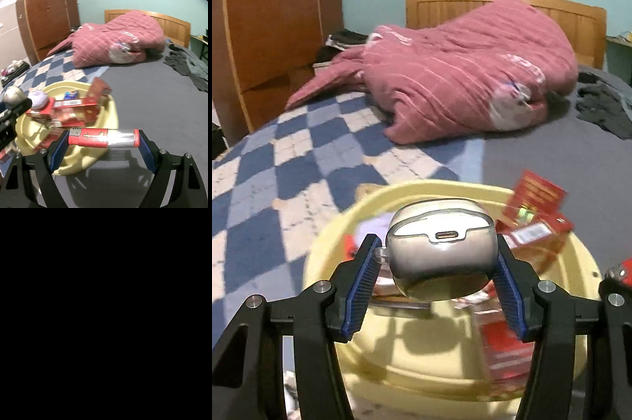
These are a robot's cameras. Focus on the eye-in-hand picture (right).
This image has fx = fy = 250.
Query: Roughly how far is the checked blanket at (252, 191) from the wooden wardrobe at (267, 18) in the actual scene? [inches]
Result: 50.2
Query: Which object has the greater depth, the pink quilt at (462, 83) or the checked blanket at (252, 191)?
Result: pink quilt
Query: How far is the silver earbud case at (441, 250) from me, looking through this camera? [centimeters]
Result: 9.5
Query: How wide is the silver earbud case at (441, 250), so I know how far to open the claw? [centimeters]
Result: 4.7
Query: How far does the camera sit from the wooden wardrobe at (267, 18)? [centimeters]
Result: 100.8
